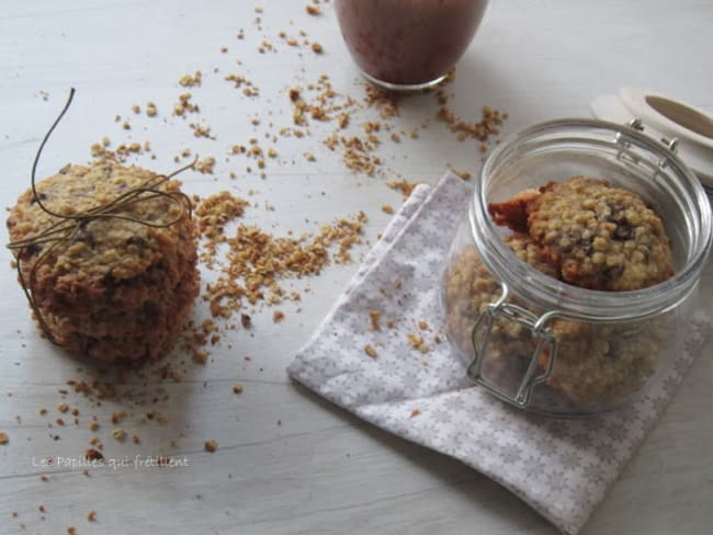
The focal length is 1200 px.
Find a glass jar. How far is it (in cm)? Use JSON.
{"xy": [553, 312], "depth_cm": 48.8}
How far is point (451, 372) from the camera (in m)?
0.55
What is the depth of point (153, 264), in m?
0.52
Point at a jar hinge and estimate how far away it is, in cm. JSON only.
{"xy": [536, 356], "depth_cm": 50.0}
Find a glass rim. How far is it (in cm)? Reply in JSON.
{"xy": [574, 294], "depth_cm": 48.0}
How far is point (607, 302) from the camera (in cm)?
47.8
